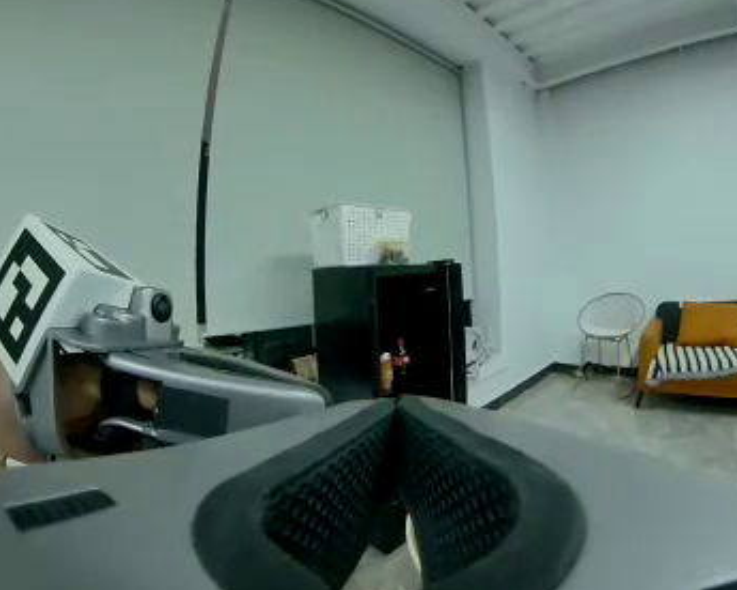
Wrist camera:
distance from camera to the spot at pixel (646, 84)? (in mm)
1789 mm
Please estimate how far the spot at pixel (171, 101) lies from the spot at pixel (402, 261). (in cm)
114.5 cm
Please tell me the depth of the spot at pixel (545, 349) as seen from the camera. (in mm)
2628 mm
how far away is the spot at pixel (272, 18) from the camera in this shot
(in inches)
49.2 in
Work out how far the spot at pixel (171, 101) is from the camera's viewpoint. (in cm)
107.3 cm
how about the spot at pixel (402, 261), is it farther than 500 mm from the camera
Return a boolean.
true
